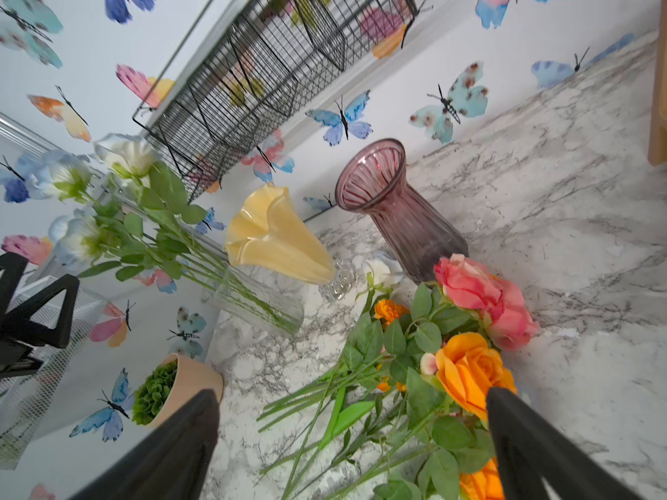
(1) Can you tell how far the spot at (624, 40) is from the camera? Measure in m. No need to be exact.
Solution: It's 0.42 meters away.
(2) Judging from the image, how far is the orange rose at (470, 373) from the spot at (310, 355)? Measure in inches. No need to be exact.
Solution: I get 14 inches.
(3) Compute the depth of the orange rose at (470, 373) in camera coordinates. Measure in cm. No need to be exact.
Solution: I'd say 25 centimeters.
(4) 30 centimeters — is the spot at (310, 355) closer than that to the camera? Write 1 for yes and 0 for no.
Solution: 0
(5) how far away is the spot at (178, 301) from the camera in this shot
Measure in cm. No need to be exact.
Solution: 86 centimeters from the camera.
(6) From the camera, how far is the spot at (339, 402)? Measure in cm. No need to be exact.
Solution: It's roughly 44 centimeters from the lens.
